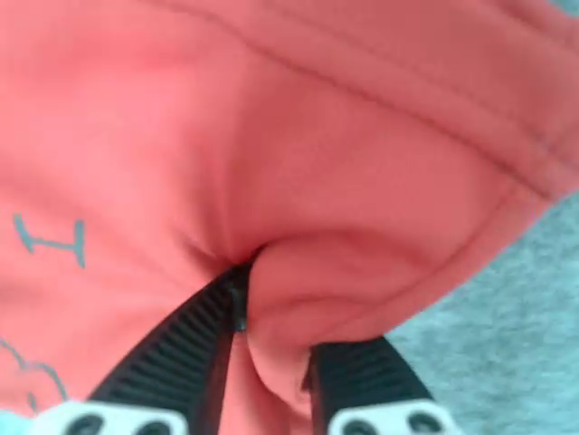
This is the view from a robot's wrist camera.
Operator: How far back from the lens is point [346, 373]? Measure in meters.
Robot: approximately 0.090 m
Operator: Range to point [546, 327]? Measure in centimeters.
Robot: approximately 12.8 cm
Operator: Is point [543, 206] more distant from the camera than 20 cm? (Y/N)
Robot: N
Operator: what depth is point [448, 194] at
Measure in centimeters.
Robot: approximately 10.0 cm
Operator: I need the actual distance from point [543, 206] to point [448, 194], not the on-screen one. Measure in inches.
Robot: approximately 0.9 in
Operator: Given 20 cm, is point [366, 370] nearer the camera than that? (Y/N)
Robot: Y
